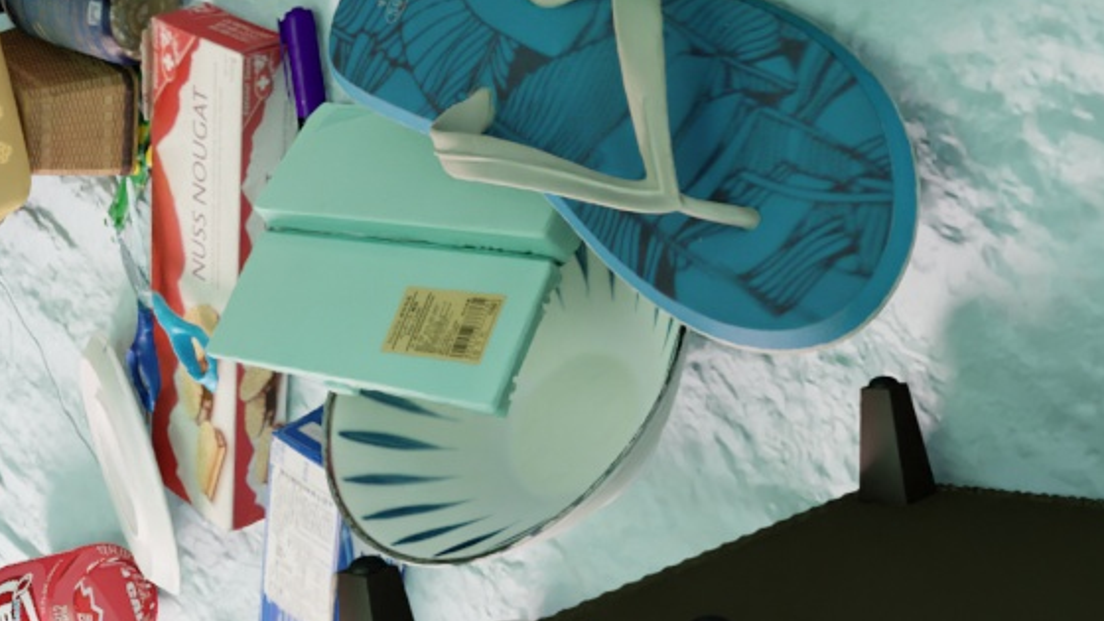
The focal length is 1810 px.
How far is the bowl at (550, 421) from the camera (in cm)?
73.6
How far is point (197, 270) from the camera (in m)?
0.920
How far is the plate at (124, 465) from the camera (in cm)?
102.8
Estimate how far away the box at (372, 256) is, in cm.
77.5
